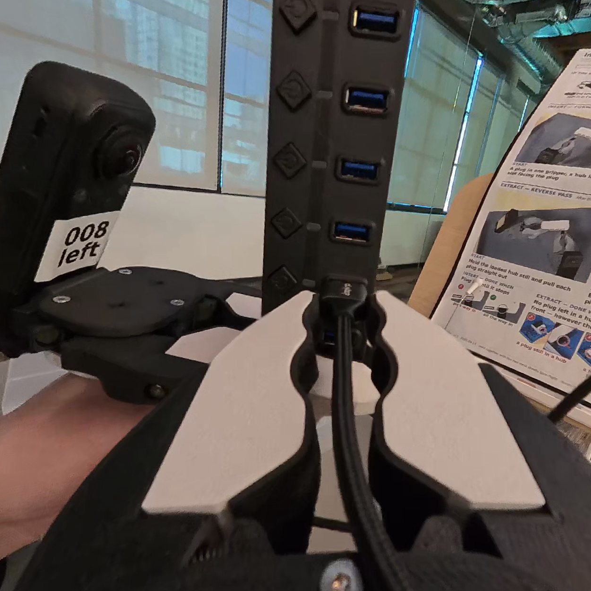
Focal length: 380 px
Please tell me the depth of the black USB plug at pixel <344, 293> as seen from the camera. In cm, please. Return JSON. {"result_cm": 13.7}
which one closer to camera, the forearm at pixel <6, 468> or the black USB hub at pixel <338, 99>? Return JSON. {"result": "black USB hub"}
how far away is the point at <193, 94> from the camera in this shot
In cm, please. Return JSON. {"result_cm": 291.8}
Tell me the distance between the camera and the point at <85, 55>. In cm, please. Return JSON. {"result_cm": 249.3}
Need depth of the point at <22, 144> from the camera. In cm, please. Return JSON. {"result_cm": 14.7}
